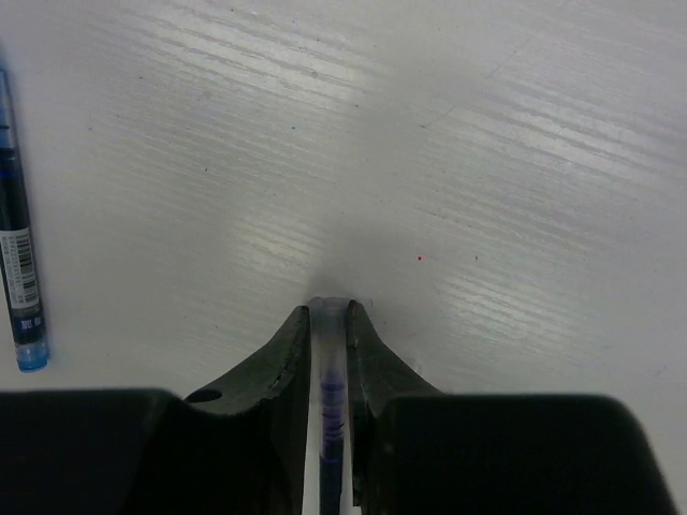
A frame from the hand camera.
So which is further, the spot at 629,371 or the spot at 70,364?
A: the spot at 70,364 B: the spot at 629,371
A
So which is further, the spot at 293,274 or the spot at 473,61?
A: the spot at 293,274 B: the spot at 473,61
A
How far into the scene is the spot at 245,195, counting from the camera?
A: 290 mm B: 137 mm
B
is the camera less than 62 mm away from the spot at 630,98
A: No B: Yes
A
Estimate how far from the lens the spot at 553,219 is.
A: 190 mm B: 87 mm C: 281 mm D: 129 mm
D
